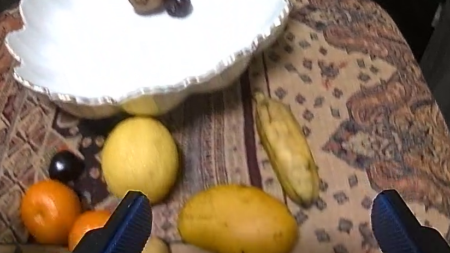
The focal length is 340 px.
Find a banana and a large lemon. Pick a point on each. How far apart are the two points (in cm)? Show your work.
Banana: at (282, 136), depth ~ 23.5 cm
Large lemon: at (139, 154), depth ~ 20.1 cm
Difference across the image ~ 9.2 cm
Depth difference = 23.5 - 20.1 = 3.4 cm
Distance = sqrt(difference across the image**2 + depth difference**2) = sqrt(9.2**2 + 3.4**2) = 9.8 cm
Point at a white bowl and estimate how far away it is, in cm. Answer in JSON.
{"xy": [84, 50], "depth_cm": 31.9}
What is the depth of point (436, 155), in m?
0.257
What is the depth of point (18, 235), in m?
0.205
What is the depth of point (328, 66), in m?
0.305
